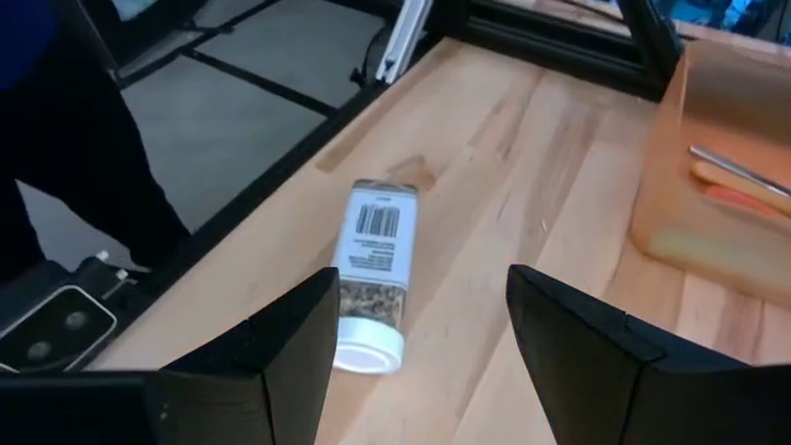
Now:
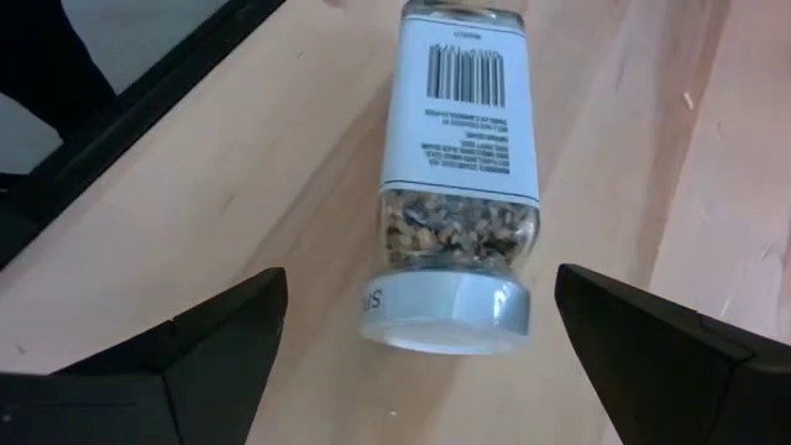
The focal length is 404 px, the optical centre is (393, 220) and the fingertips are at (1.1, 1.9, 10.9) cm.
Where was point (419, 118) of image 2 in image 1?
[350, 243]
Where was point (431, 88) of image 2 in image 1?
[358, 228]
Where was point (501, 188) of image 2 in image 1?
[386, 278]
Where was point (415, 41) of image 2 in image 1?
[355, 203]
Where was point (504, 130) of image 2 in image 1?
[392, 249]
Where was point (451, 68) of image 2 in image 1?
[371, 217]
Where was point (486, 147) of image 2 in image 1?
[381, 258]
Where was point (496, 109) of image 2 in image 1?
[390, 238]
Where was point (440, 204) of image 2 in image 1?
[355, 286]
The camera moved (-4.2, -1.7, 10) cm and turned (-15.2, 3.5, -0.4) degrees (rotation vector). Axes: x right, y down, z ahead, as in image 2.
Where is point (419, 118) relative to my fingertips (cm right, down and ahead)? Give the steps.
Match in image 1: (350, 243)
Lens distortion: small
Without the rotation = (350, 243) rotated by (15.2, -3.5, 0.4) degrees = (324, 134)
Parallax in x = 324 − 419 = -95 px
Pixels from centre = 324 − 393 = -69 px
Depth = (focal length × move right − pixels from centre × move ahead) ÷ parallax = (404 × (-4.2) − (-69) × 10) ÷ (-95) = (-1696.8 − (-690)) ÷ (-95) = -1006.8 ÷ (-95) = 10.6 cm
Right of the camera = (x − centre x) × depth ÷ focal length = (419 − 393) × 10.6 ÷ 404 = 0.7 cm
Down from the camera = (y − centre y) × depth ÷ focal length = (118 − 220) × 10.6 ÷ 404 = -2.7 cm
From the fingertips = (right, down, depth) − fingertips = (0.7, -2.7, 10.6) − (1.1, 1.9, 10.9) = (-0.4, -4.6, -0.3) cm
If I closed now, would that point be between the fingertips? no
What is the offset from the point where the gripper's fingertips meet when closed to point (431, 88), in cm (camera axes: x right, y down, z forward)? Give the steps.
Match in image 1: (358, 228)
Lens distortion: small
Without the rotation = (358, 228) rotated by (15.2, -3.5, 0.4) degrees = (332, 118)
Parallax in x = 332 − 431 = -99 px
Pixels from centre = 332 − 393 = -61 px
Depth = (focal length × move right − pixels from centre × move ahead) ÷ parallax = (404 × (-4.2) − (-61) × 10) ÷ (-99) = (-1696.8 − (-610)) ÷ (-99) = -1086.8 ÷ (-99) = 11.0 cm
Right of the camera = (x − centre x) × depth ÷ focal length = (431 − 393) × 11.0 ÷ 404 = 1.0 cm
Down from the camera = (y − centre y) × depth ÷ focal length = (88 − 220) × 11.0 ÷ 404 = -3.6 cm
From the fingertips = (right, down, depth) − fingertips = (1.0, -3.6, 11.0) − (1.1, 1.9, 10.9) = (-0.1, -5.5, 0.1) cm
If I closed now, would that point be between the fingertips? no
